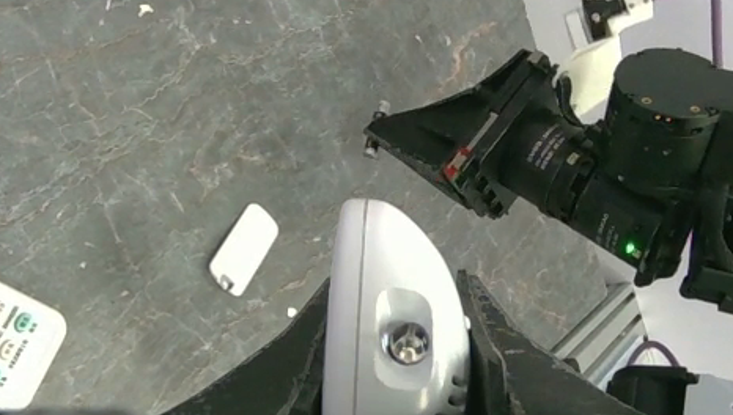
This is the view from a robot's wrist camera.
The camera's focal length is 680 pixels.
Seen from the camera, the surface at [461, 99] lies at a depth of 437 millimeters.
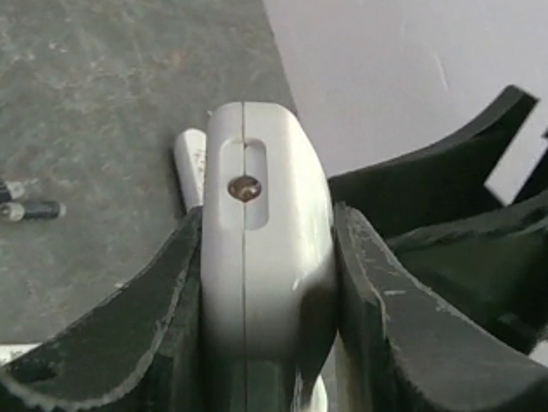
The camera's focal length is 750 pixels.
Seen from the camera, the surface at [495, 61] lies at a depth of 841 millimeters.
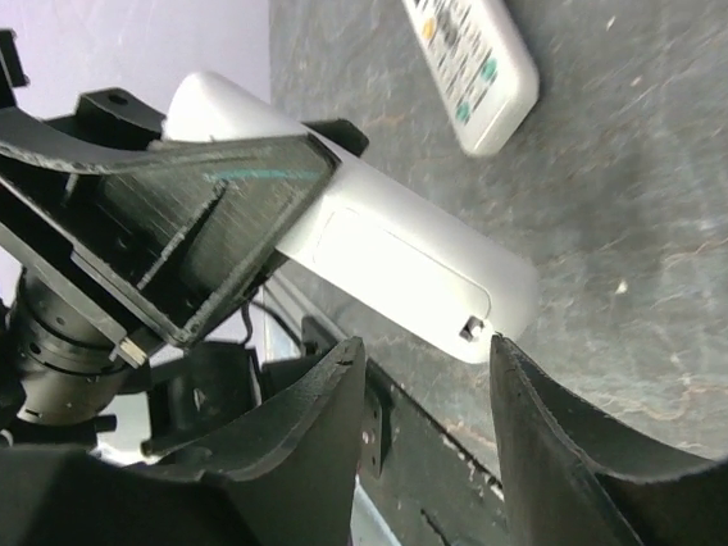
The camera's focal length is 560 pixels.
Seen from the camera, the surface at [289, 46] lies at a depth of 568 millimeters.
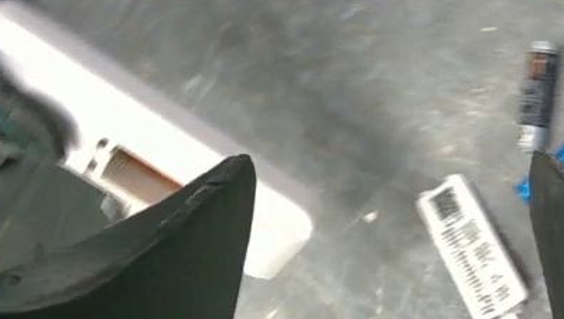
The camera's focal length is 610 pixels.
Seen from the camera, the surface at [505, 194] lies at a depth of 235 millimeters.
